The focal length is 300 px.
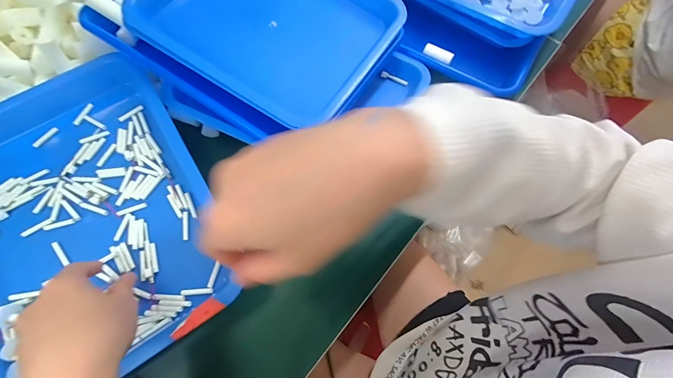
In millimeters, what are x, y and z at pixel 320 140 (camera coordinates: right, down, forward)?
(-7, -23, 138)

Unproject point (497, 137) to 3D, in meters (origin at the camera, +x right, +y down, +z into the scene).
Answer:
(0.075, -0.024, 0.137)

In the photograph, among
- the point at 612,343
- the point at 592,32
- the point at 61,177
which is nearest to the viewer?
the point at 612,343

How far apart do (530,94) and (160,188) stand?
85.1cm

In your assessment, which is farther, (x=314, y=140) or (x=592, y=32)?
(x=592, y=32)

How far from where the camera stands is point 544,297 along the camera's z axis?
0.258 meters

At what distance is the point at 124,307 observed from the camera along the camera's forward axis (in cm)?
22.3

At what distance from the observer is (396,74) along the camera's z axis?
41.1cm

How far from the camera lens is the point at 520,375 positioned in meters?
0.245

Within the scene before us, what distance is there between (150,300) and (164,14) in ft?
1.161

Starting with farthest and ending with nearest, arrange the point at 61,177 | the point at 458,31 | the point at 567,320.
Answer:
the point at 458,31 → the point at 61,177 → the point at 567,320

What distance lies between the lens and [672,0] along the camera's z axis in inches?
26.73

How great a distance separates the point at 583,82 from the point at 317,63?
0.859 metres

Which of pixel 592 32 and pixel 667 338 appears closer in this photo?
pixel 667 338

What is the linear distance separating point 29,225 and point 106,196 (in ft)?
0.266

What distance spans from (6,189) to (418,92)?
502 millimetres

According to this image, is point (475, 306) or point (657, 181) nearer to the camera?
point (657, 181)

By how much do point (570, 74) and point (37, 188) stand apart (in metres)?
1.199

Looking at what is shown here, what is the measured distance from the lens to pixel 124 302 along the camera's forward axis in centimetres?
22.8

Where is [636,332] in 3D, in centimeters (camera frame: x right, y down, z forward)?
(21.2, 10.2, 20.9)

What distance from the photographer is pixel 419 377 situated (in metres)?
0.383

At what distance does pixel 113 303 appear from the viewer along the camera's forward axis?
0.219 meters

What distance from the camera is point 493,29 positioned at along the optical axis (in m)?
0.401
